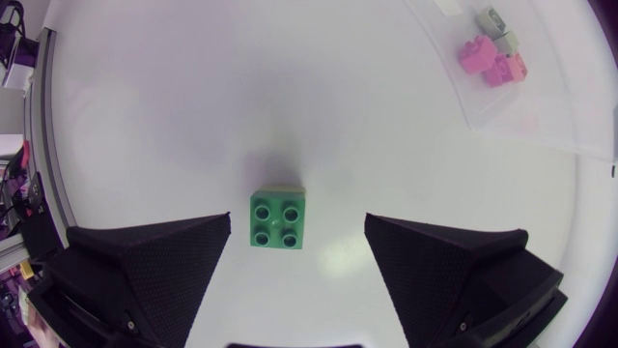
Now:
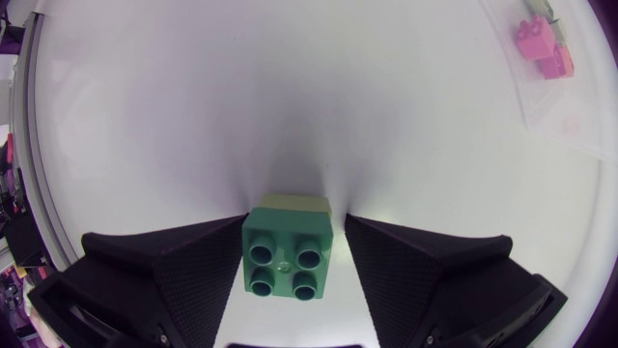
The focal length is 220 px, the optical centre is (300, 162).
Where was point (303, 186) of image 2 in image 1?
[288, 180]
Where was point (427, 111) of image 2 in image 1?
[375, 125]
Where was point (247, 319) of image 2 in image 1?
[248, 295]
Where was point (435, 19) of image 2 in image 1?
[383, 56]
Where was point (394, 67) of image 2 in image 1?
[349, 96]
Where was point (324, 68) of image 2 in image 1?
[301, 100]
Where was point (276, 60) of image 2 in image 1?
[268, 95]
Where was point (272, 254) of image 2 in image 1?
[269, 213]
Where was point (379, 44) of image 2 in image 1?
[338, 81]
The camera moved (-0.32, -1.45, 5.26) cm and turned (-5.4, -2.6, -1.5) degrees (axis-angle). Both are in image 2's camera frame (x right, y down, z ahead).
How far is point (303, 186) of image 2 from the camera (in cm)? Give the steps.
In image 1: (288, 180)
Lens distortion: small
Corrected for the turn = (288, 180) rotated by (5.4, 2.6, 1.5) degrees = (298, 159)
Parallax in y = 159 - 186 = -27 px
Pixels from centre = 159 - 162 = -3 px
Depth = (focal length * move down - pixels from centre * move ahead) / parallax = (220 * (-1.45) - (-3) * 5.26) / (-27) = (-319 - (-15.78)) / (-27) = -303.22 / (-27) = 11.2 cm
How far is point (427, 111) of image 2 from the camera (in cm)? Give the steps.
In image 1: (375, 125)
Lens distortion: too large to triangulate
Depth by eye ≈ 10.4 cm
